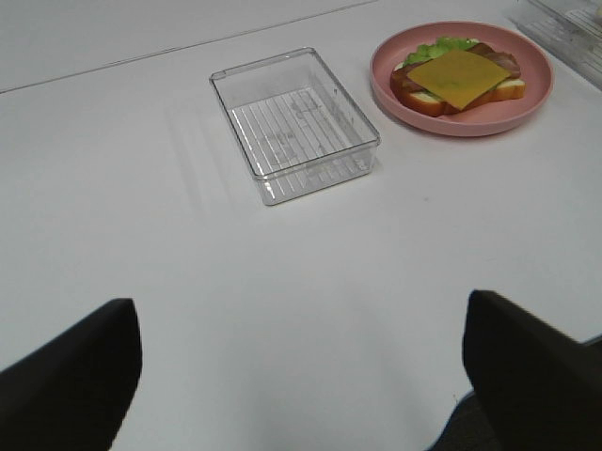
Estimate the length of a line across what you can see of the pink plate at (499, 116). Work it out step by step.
Physical span ≈ 20.3 cm
Edges: (372, 78), (552, 78)
Apparent span = 552 - 372 = 180 px
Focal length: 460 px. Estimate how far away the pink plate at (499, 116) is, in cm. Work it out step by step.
Depth = focal length × physical span / apparent span = 460 × 20.3 / 180 = 51.9 cm
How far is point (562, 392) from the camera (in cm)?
8.1
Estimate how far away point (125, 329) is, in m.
0.110
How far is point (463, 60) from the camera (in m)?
0.553
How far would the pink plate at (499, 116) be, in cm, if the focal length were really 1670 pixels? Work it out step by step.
Depth = focal length × physical span / apparent span = 1670 × 20.3 / 180 = 188.3 cm
